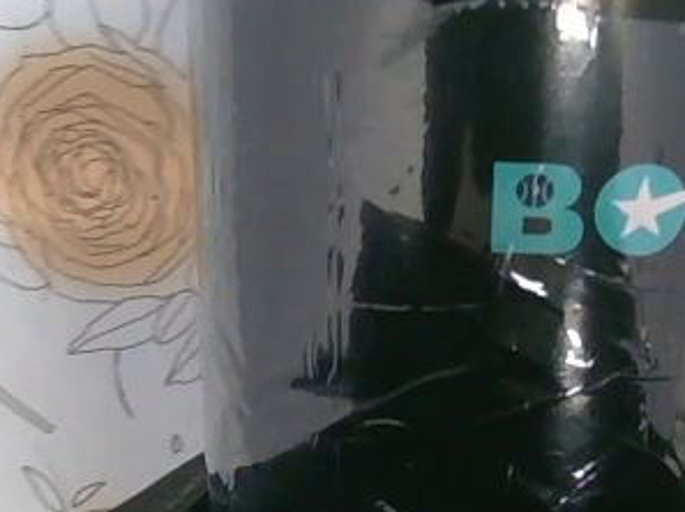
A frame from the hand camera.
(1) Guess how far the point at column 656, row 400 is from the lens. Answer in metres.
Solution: The point at column 656, row 400 sits about 0.080m away.
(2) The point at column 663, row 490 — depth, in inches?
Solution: Around 3.3in.
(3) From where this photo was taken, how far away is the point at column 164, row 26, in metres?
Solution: Depth: 0.146m.
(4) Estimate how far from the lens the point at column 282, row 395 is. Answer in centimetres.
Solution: About 8.3cm.
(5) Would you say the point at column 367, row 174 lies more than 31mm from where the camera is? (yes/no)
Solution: Yes
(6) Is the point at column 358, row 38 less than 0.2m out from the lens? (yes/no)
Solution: Yes
